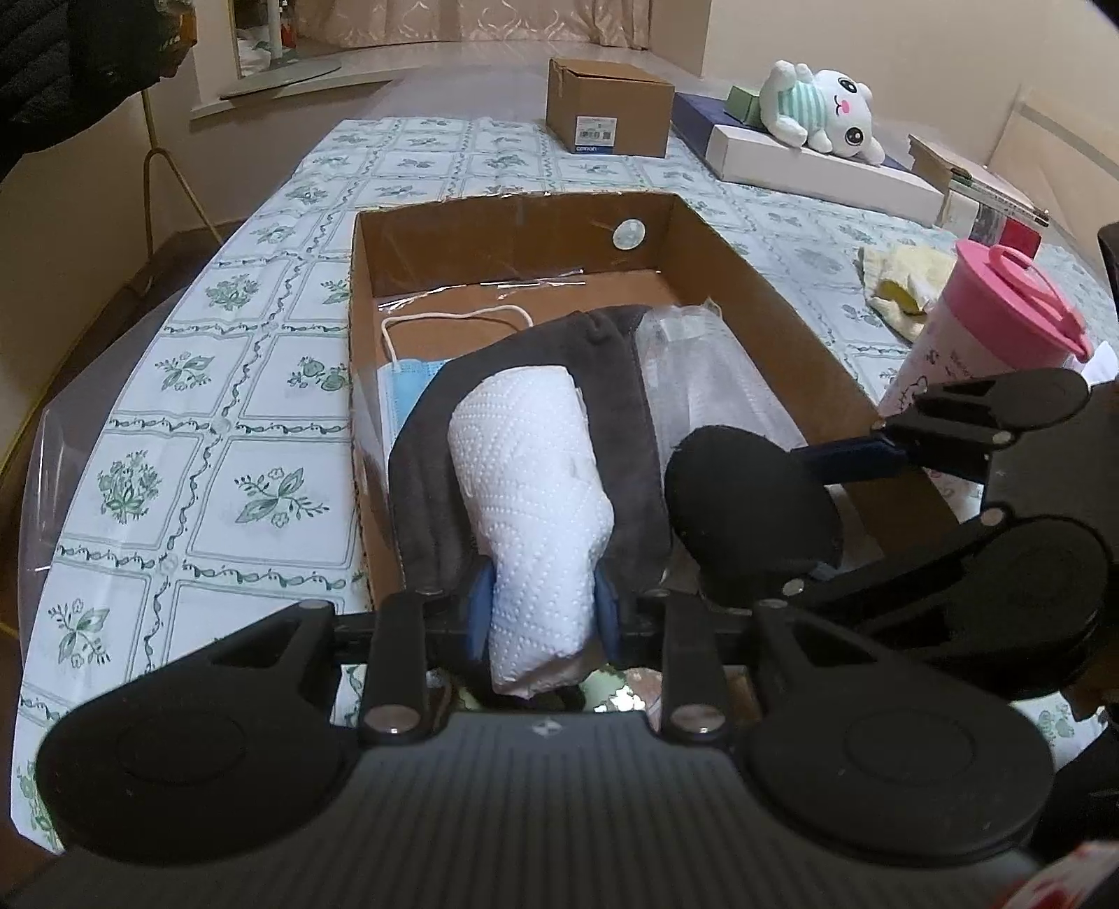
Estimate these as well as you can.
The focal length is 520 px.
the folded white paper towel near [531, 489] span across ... 42 mm
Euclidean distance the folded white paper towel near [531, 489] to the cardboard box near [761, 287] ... 189 mm
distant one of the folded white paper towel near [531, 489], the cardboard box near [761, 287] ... the cardboard box
